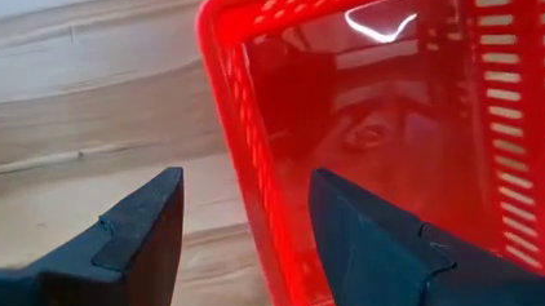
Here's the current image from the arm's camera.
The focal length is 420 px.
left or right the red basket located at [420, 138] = right
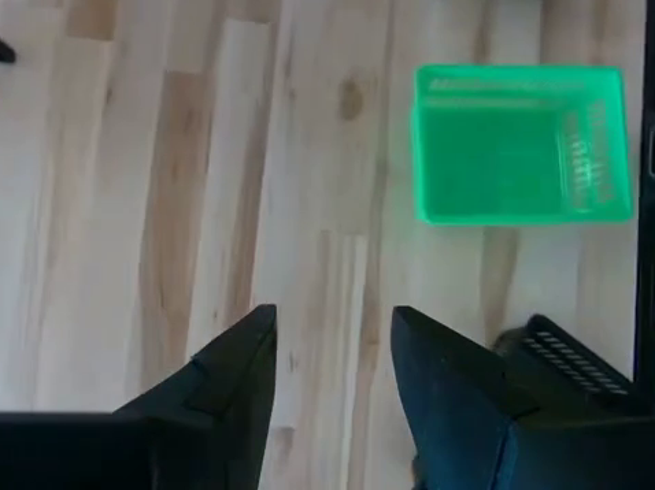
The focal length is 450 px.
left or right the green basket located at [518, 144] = right
